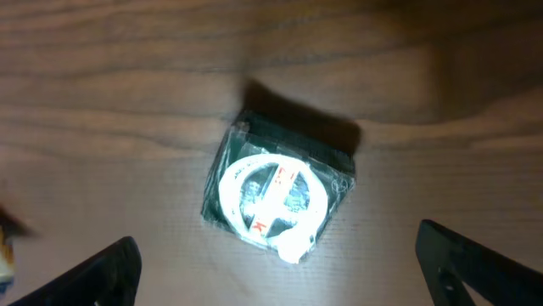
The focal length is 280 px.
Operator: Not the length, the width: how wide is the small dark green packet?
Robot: Around 6.4 cm across.
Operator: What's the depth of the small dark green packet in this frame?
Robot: Roughly 13.3 cm from the viewpoint.
